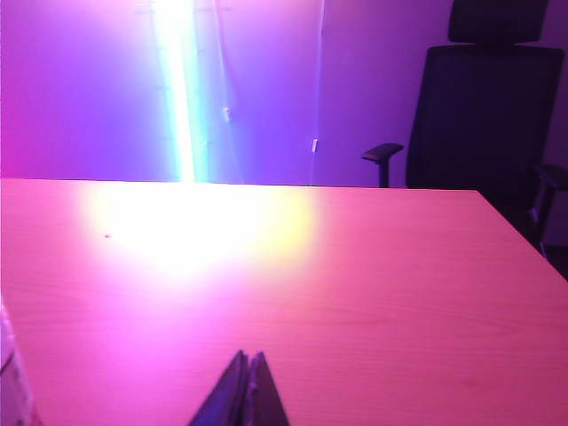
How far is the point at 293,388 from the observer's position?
0.312 m

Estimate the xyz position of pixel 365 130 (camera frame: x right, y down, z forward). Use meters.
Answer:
(0.341, -0.367, 1.810)

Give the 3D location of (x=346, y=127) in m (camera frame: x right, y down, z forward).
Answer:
(0.258, -0.379, 1.810)

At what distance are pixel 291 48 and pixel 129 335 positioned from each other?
1567mm

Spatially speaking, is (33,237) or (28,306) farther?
(33,237)

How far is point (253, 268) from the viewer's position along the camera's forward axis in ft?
1.554

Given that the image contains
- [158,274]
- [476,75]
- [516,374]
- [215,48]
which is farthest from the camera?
[215,48]

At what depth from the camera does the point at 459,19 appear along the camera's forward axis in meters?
1.390

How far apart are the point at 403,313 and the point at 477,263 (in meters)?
0.149

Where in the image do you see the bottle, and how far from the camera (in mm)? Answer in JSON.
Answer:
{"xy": [14, 381], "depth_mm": 165}

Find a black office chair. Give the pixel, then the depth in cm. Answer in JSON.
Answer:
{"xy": [493, 116], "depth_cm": 139.9}

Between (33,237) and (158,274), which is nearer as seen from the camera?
(158,274)

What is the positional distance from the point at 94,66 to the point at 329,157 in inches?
43.48

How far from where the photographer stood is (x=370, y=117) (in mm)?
1789

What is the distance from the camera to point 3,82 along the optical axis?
1797mm

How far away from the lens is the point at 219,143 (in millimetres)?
1882

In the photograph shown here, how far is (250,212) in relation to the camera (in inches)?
24.66

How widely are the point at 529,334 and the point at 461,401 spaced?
0.117 m

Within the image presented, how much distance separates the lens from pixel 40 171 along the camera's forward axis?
6.442 ft
